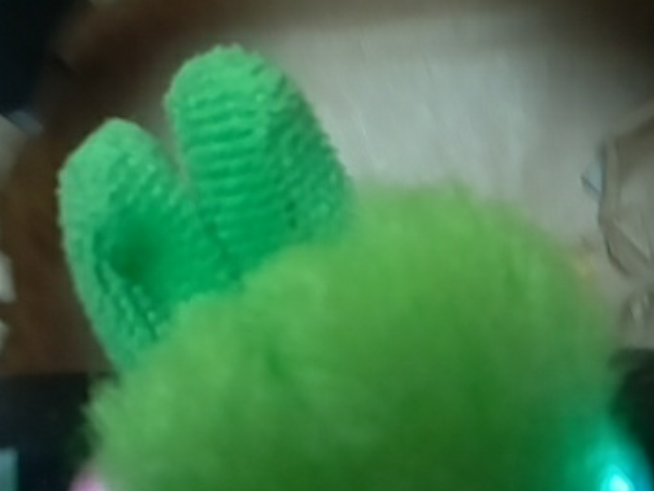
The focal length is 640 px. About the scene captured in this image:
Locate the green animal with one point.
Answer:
[362,466]

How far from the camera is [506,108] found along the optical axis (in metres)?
0.23

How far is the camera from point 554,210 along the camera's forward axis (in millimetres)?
229

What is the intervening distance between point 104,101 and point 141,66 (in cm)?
2.1

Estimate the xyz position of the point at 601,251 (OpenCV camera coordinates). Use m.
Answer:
(0.098, 0.002, 0.225)

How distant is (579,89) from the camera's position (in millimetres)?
228

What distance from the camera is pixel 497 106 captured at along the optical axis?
23.4 cm

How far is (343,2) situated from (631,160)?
12.3 cm

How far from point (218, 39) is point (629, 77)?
0.16 metres

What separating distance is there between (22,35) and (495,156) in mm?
163

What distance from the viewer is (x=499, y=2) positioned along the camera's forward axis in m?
0.23

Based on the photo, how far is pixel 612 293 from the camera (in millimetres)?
224

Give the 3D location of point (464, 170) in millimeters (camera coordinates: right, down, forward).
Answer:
(51, -28, 236)

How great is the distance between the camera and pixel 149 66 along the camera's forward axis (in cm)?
25.3

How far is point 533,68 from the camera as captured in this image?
0.23 metres
